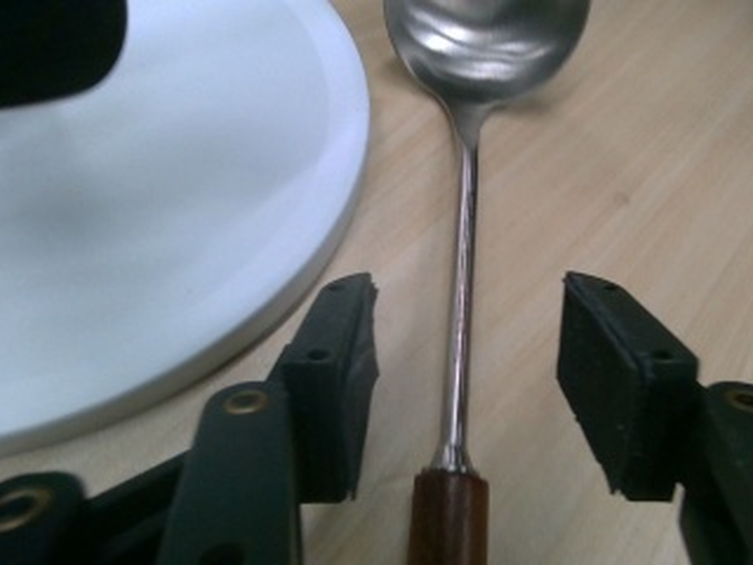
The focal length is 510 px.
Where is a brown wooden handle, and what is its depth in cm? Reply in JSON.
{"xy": [448, 535], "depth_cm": 11.0}
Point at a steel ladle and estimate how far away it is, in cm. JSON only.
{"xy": [483, 48], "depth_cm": 17.2}
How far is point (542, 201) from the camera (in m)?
0.173
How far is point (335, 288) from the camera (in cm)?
9.6
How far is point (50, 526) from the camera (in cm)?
4.9
